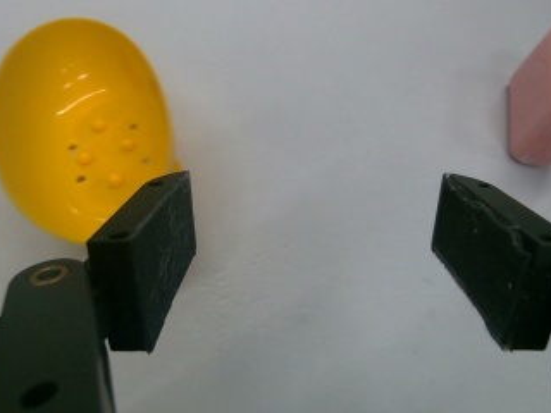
<question>What's nearer the camera in this picture, the point at 121,327 or the point at 250,28?</question>
<answer>point at 121,327</answer>
<question>What's nearer the camera in this picture, the point at 59,305 or the point at 391,296?</question>
<answer>point at 59,305</answer>
<question>From this vantage point, how far off is the point at 362,250 in inches?</question>
<answer>8</answer>
<question>Give the depth of the point at 30,57 relative to the camera. Report lengths in inches.</question>
<answer>7</answer>
<question>Does the point at 162,124 sit beyond the 3.1 inches mark from the camera? Yes or no?</question>
<answer>yes</answer>
